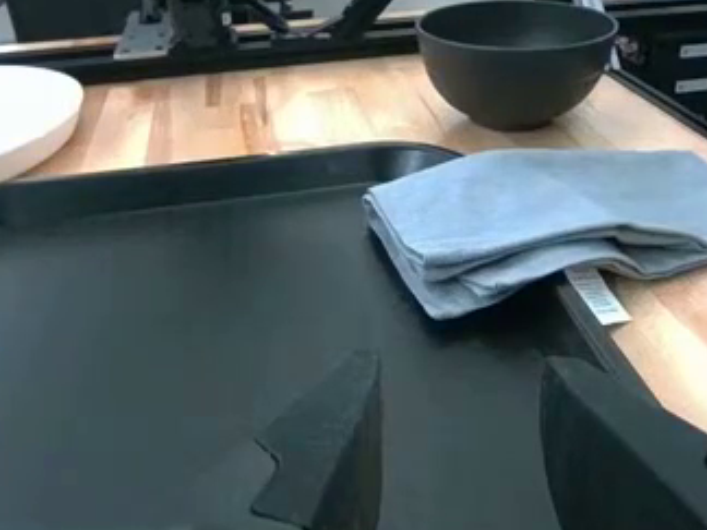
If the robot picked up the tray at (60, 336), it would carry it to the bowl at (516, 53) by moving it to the right in the frame.
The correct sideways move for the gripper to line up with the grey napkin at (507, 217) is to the right.
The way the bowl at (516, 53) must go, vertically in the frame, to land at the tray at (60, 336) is down.
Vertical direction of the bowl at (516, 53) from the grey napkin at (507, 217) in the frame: up
